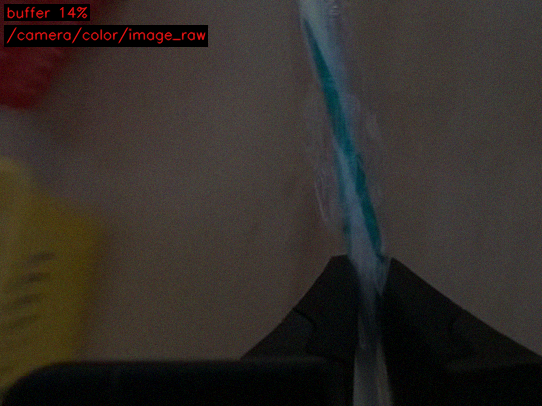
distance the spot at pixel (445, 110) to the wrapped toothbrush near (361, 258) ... 0.094m
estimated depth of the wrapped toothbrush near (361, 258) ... 0.099m
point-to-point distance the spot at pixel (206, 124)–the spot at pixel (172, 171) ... 0.025m
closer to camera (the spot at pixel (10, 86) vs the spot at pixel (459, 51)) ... the spot at pixel (459, 51)
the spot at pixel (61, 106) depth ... 0.209m
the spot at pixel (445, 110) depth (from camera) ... 0.162m
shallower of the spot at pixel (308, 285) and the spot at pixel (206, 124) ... the spot at pixel (308, 285)
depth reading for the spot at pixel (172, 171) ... 0.188m
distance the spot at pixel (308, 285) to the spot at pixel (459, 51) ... 0.113m
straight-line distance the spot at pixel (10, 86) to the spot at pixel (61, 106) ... 0.021m
